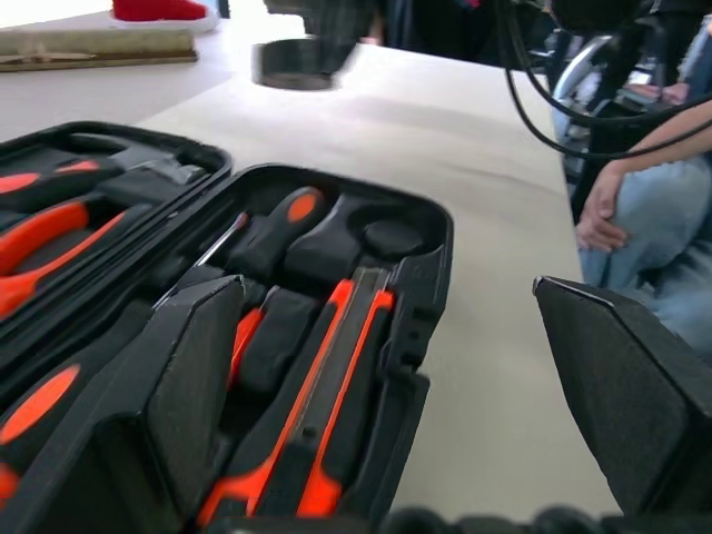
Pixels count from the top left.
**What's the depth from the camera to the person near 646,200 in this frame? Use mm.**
about 805 mm

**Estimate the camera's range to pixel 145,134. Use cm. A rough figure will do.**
about 31 cm

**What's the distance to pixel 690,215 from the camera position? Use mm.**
about 800 mm

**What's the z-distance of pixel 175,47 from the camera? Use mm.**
about 558 mm

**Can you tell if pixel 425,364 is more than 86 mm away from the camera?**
yes

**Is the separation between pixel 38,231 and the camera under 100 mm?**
no

